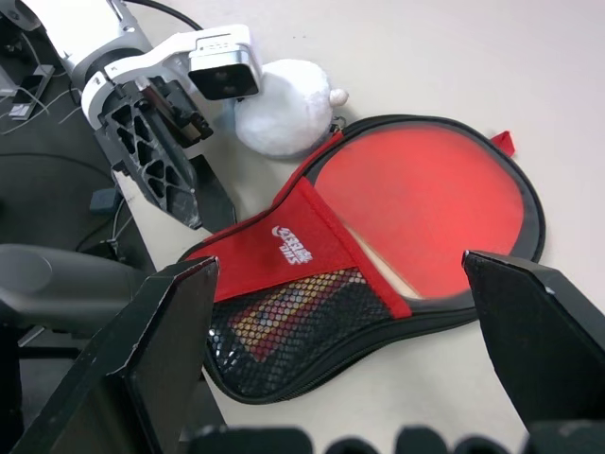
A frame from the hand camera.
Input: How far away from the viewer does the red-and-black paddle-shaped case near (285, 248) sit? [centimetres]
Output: 25.1 cm
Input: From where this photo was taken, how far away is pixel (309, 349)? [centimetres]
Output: 22.6 cm
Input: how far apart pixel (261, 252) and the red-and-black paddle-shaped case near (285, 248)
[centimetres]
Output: 1.6 cm
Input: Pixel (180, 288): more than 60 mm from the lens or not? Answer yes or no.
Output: Yes
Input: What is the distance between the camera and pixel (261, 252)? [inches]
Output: 9.9 in
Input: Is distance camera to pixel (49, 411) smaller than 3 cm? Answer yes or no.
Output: No
